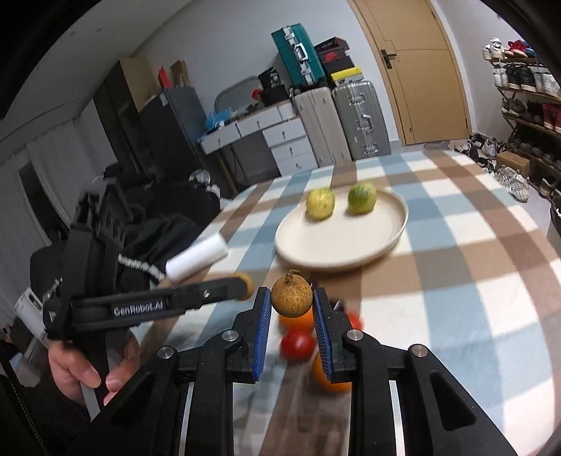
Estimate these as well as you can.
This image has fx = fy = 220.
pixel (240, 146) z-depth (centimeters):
219.5
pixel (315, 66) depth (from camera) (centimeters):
129.0
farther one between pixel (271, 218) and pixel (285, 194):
pixel (285, 194)
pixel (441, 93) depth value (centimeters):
140.1
